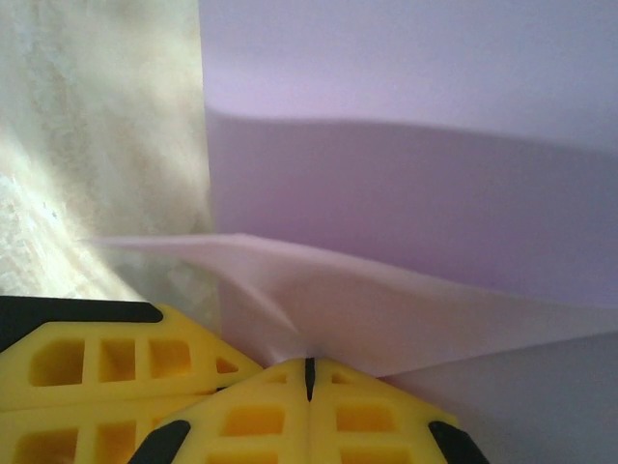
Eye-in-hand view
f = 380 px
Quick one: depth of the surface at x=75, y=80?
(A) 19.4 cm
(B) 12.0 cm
(B) 12.0 cm
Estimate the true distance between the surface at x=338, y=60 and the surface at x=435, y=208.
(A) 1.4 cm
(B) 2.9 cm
(B) 2.9 cm
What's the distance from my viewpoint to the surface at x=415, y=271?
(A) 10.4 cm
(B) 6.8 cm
(B) 6.8 cm
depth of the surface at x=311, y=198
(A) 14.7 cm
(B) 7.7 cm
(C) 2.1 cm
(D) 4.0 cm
(B) 7.7 cm
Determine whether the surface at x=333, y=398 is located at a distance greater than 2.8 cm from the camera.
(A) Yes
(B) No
(A) Yes
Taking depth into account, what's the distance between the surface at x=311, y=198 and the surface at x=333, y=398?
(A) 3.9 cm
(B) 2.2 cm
(A) 3.9 cm
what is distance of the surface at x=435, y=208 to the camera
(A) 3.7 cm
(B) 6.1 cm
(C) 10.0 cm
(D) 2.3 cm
(B) 6.1 cm
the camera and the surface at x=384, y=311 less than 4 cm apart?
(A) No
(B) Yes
(A) No
